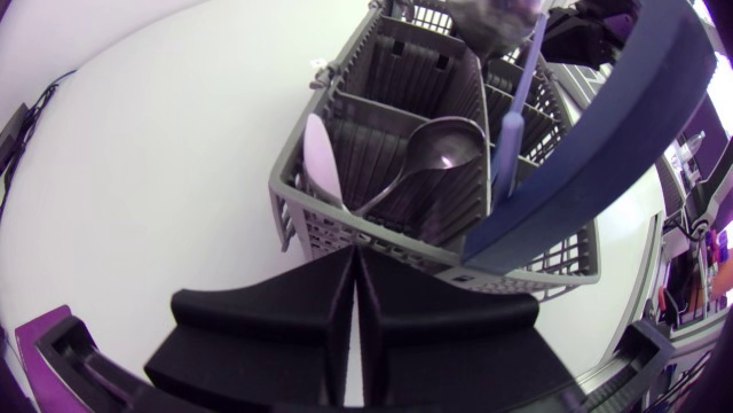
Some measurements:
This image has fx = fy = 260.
**Question:** What distance separates the surface at x=202, y=235 from the camera in centimetres? Digits only.
**Answer:** 17.8

**Question:** Verify: the surface at x=180, y=164 has smaller depth from the camera than the surface at x=336, y=24.
**Answer:** yes

**Question:** Need the closer of the surface at x=201, y=139 and the surface at x=282, y=95 to the camera.
**Answer:** surface at x=201, y=139

**Question:** Where along the depth axis is the surface at x=262, y=142, counting from the camera in centimetres? Digits only.
**Answer:** 22.6

**Question:** Is the surface at x=195, y=78 less than 60 cm from the camera?
**Answer:** yes

**Question:** how far the surface at x=195, y=78 from the surface at x=282, y=95
(in centimetres) Digits only.
**Answer:** 13.0

